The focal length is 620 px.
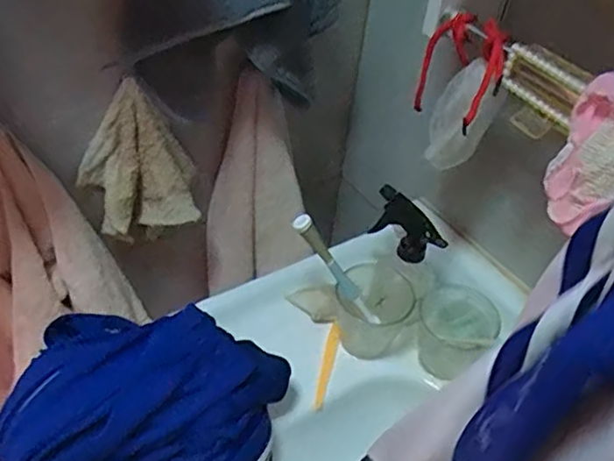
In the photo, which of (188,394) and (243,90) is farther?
(243,90)

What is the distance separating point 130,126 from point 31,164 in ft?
0.34

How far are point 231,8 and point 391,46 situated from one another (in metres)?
0.27

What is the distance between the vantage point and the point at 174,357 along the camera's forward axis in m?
0.54

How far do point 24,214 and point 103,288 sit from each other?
0.13 meters

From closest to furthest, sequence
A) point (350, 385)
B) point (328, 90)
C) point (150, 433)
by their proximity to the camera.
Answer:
point (150, 433) < point (350, 385) < point (328, 90)

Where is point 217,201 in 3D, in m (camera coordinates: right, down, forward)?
(-0.112, -0.037, 0.775)

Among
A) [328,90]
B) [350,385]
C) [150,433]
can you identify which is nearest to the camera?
[150,433]

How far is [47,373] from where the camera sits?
519 millimetres

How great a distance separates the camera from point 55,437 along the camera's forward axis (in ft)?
1.61

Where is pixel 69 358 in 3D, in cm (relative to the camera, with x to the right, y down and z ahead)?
(-20.4, 11.0, 53.0)

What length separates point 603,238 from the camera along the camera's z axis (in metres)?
0.19

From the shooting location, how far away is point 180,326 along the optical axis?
56.3 cm

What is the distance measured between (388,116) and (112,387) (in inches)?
18.69

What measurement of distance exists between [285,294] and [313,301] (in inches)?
1.25

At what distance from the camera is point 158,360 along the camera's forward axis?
536mm

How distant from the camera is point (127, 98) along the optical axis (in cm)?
62.5

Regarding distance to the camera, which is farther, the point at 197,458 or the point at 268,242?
the point at 268,242

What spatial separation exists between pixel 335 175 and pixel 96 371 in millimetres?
481

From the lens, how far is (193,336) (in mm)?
560

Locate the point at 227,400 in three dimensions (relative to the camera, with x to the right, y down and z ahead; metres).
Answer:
(-0.070, 0.148, 0.539)

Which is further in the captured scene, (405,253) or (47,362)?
(405,253)

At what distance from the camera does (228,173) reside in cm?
75.4
